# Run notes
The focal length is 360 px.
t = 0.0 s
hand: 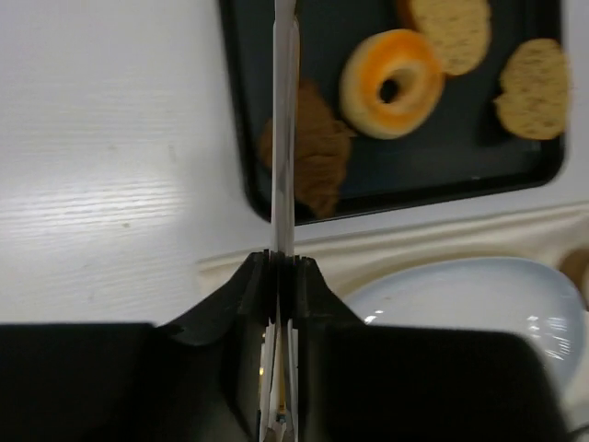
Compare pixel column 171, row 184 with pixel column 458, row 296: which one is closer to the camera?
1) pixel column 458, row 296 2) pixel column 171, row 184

2

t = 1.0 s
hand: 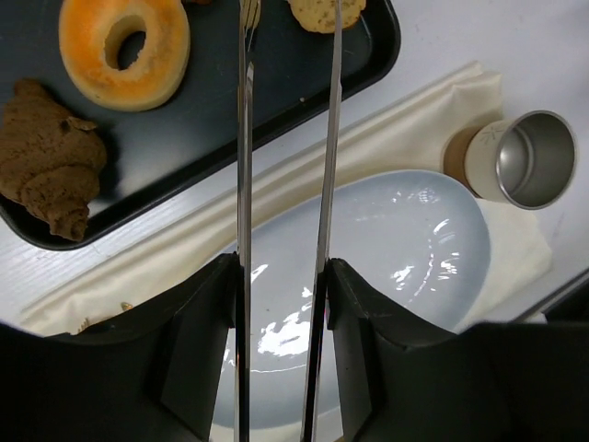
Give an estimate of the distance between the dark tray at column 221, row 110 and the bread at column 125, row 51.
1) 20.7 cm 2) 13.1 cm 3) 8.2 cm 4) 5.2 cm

3

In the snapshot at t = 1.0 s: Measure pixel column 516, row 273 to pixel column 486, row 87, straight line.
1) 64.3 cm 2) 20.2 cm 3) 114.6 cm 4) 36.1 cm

2

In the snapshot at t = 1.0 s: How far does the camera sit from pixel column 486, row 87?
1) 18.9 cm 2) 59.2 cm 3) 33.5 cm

3

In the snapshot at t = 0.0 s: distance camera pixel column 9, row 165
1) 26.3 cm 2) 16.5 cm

1

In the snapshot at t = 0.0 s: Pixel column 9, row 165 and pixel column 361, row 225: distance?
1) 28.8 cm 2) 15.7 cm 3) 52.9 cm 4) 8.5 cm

1

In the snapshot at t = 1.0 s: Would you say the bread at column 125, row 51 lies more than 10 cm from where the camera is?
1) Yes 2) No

1

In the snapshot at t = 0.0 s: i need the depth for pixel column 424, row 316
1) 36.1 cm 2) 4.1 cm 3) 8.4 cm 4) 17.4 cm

1

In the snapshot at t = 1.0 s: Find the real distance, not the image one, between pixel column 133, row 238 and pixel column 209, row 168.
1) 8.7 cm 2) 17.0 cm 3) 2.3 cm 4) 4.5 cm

1

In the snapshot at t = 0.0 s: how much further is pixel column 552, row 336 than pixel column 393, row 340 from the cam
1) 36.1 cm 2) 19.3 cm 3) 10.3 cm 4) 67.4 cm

1

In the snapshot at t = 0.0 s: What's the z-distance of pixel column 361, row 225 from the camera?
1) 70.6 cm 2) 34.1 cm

2

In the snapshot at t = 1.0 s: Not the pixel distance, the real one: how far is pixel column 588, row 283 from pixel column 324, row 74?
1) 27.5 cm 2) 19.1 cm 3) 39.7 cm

3

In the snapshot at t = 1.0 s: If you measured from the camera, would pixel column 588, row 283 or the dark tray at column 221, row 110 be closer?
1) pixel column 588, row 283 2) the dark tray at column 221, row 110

2

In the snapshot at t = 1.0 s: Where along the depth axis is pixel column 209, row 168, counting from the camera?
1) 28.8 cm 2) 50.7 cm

1

